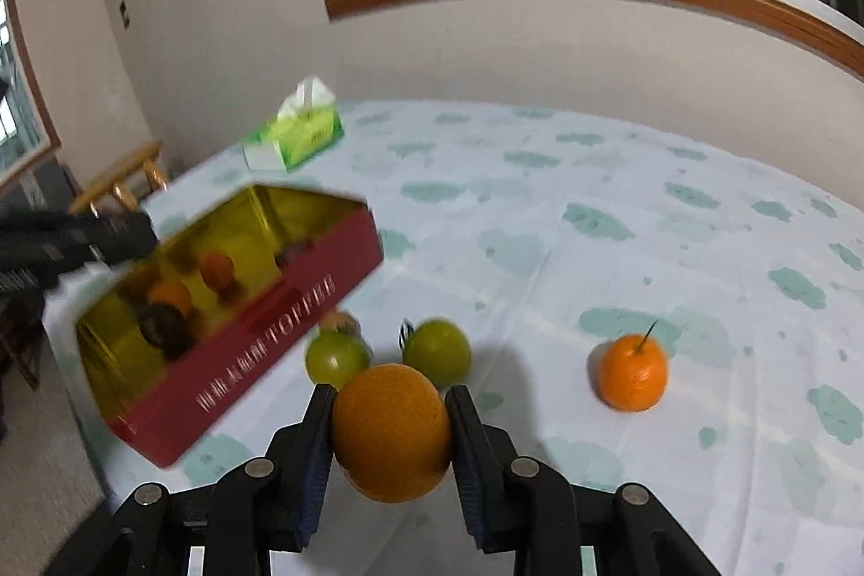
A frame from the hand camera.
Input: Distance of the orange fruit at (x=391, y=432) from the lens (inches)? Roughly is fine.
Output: 4 in
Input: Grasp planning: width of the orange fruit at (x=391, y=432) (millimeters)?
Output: 33 mm
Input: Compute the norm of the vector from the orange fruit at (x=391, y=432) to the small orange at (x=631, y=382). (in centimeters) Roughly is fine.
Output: 13 cm
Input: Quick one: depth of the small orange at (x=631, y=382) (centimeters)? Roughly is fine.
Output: 15 cm
